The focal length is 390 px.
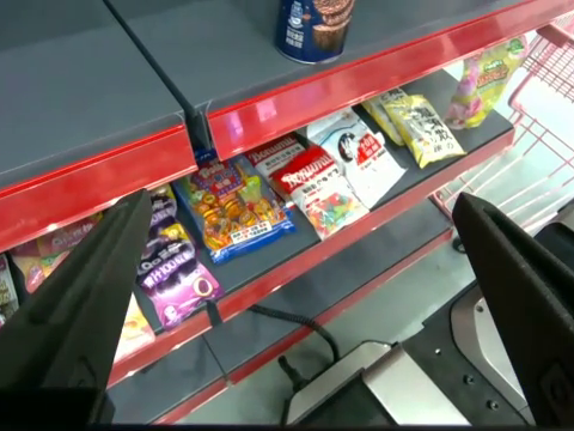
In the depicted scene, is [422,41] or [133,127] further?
[422,41]

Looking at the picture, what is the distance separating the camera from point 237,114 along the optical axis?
31.6 centimetres

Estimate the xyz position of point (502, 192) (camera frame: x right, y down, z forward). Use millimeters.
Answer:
(845, -90, 1556)

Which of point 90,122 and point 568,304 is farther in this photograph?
point 90,122

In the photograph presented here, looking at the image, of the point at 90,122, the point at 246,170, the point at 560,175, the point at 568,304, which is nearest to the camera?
the point at 568,304

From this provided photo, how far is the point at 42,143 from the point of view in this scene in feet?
0.88

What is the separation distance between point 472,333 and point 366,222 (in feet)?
1.43

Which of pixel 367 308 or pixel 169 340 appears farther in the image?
pixel 367 308

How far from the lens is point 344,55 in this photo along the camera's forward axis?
36.5 cm

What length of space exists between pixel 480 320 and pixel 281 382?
0.83m

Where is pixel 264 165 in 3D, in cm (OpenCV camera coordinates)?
(-4.5, -10.0, 79.8)

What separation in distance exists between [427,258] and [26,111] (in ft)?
4.42

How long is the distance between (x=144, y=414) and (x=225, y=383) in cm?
20.4

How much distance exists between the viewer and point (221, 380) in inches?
38.65

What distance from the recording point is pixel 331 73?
1.158ft

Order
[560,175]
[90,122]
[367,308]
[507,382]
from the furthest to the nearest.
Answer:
[560,175]
[367,308]
[507,382]
[90,122]

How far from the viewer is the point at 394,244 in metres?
1.27

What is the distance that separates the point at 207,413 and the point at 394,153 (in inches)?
31.97

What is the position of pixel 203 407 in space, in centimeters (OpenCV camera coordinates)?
(-22.1, 51.1, 102.2)

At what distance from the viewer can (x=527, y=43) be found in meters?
0.89

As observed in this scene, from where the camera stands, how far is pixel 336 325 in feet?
4.03

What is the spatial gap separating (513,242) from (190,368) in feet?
3.23

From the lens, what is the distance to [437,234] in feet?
4.34
